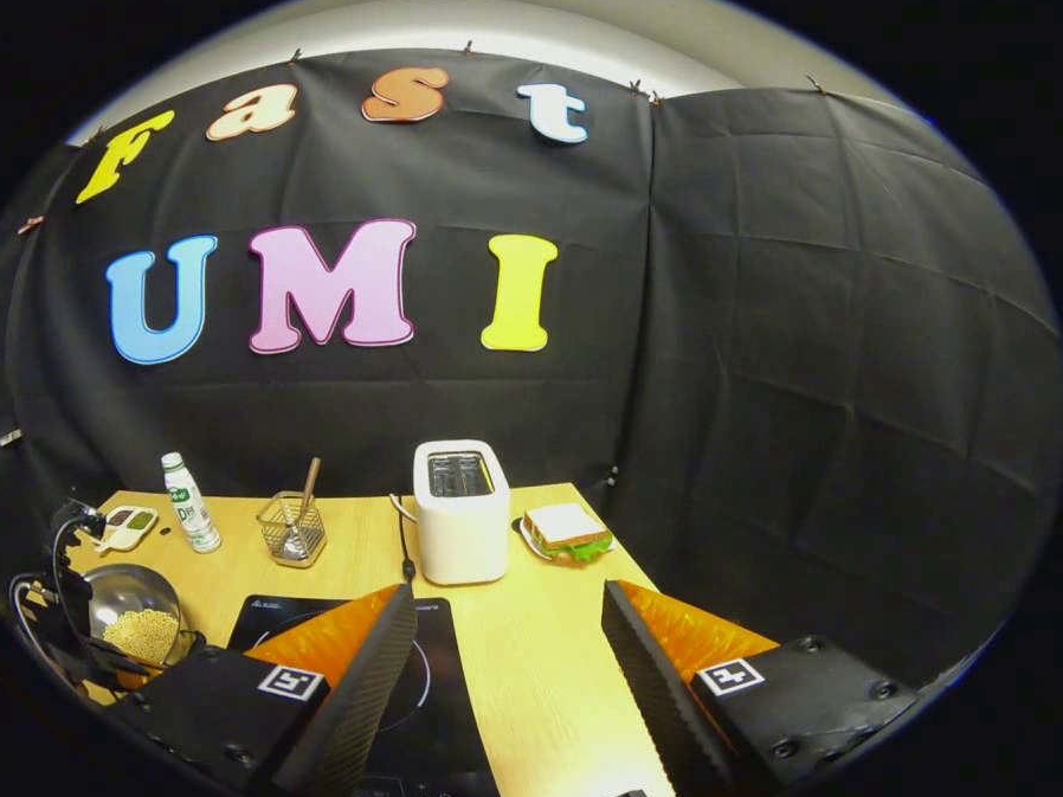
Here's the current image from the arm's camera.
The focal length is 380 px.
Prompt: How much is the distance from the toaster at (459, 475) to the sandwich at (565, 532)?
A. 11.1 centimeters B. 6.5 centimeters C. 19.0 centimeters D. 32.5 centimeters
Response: C

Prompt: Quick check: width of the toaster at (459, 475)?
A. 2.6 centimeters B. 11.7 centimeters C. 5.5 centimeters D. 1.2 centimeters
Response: B

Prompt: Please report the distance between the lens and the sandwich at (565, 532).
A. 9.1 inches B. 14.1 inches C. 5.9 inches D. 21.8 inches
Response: D

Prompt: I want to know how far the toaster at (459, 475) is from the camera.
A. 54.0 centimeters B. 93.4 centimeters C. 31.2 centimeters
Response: A

